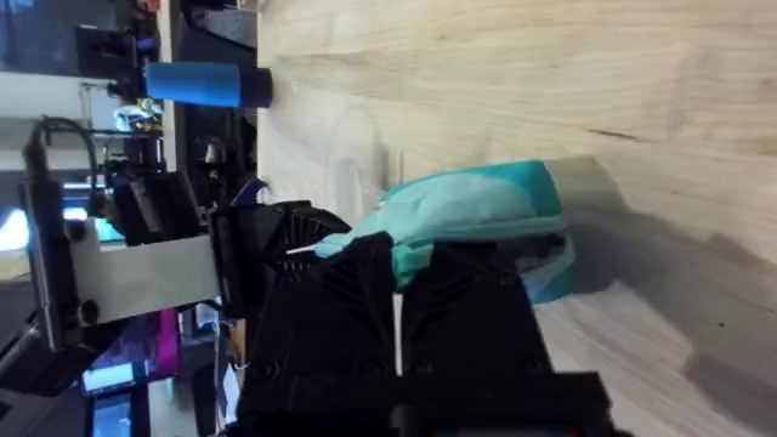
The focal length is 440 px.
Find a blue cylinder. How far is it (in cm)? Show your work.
Location: (208, 83)
Endpoints: (206, 106), (209, 62)
Size in the image = √((209 - 206)² + (106 - 62)²) = 44 px
True size ≈ 7.4 cm
Depth = focal length × true size / size in the image = 440 × 7.4 / 44 = 74.0 cm
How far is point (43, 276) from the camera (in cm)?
33.0
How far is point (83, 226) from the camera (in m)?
0.35
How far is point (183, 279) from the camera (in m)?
0.38
